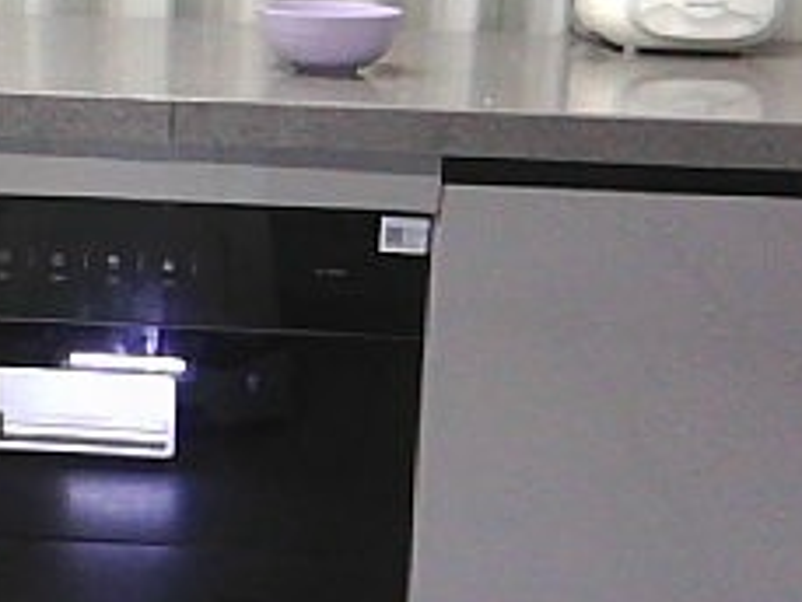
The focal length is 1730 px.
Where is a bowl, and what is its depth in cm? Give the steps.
Position in the image: (330, 33)
Opposite edges: (267, 36), (390, 36)
Size in the image = 390 - 267 = 123 px
Real size: about 10.9 cm
Depth = focal length * real size / size in the image = 1730 * 10.9 / 123 = 153.3 cm
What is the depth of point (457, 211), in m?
1.43
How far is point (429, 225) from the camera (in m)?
1.44
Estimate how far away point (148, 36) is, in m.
1.78
